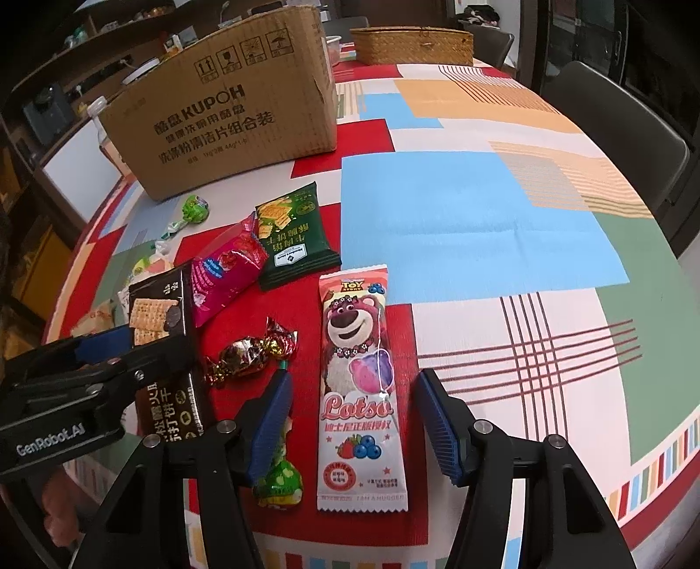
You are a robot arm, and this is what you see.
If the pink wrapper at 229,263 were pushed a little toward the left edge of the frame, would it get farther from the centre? yes
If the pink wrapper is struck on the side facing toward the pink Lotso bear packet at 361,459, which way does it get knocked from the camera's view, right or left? left
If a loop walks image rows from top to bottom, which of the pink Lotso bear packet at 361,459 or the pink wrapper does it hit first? the pink wrapper
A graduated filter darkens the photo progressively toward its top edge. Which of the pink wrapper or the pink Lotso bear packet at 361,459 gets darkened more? the pink wrapper
